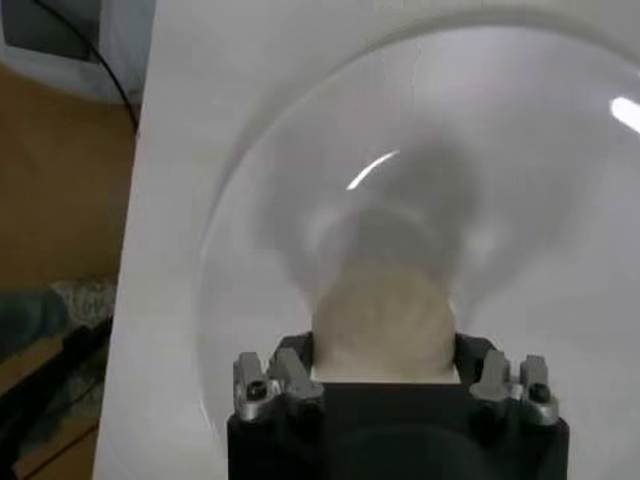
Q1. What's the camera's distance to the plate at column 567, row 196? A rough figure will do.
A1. about 23 centimetres

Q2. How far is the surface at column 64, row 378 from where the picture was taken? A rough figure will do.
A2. about 59 centimetres

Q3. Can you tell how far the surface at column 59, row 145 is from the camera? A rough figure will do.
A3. about 106 centimetres

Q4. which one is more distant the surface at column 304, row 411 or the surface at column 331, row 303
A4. the surface at column 331, row 303

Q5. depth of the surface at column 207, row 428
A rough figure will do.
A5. about 27 centimetres

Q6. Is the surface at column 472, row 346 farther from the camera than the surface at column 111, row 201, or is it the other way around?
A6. the surface at column 111, row 201

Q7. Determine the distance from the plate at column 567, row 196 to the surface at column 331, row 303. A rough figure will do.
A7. about 15 centimetres

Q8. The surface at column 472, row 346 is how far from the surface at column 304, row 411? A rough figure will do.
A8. about 10 centimetres

